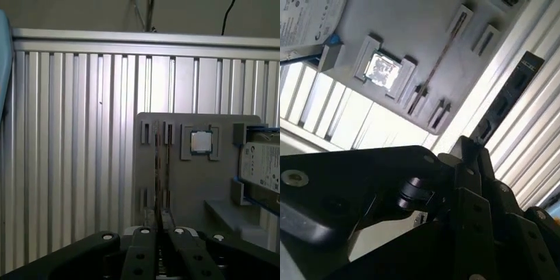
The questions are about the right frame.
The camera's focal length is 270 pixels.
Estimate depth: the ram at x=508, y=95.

It's 5.5 inches away.

